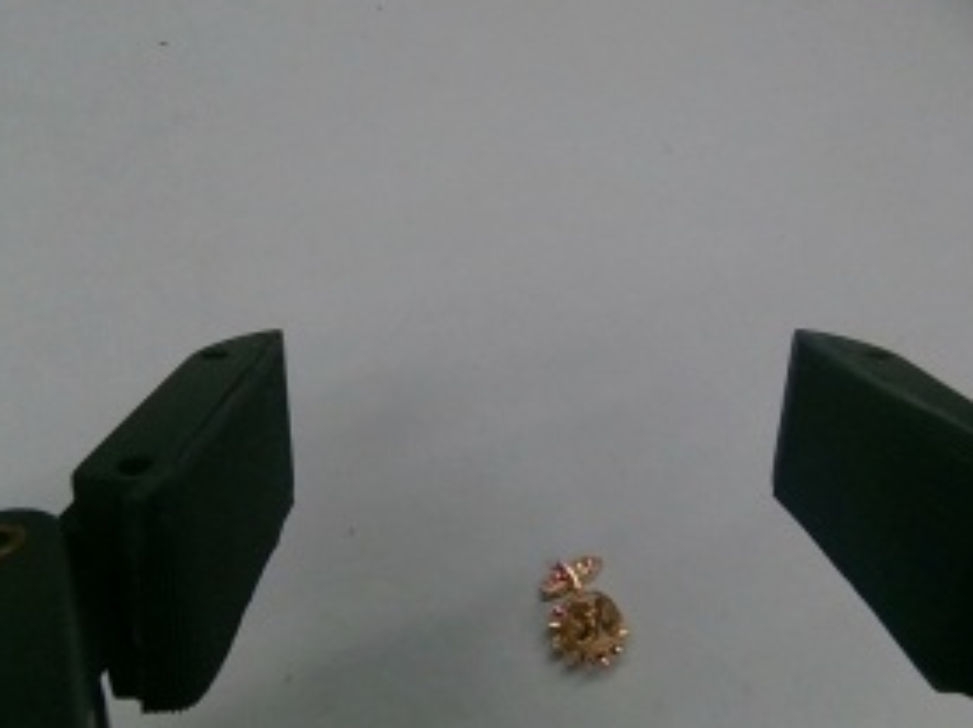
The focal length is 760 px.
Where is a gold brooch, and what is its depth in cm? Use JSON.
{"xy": [586, 624], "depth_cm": 14.5}
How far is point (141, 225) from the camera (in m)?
0.187
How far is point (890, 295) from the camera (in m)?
0.197
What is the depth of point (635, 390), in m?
0.176
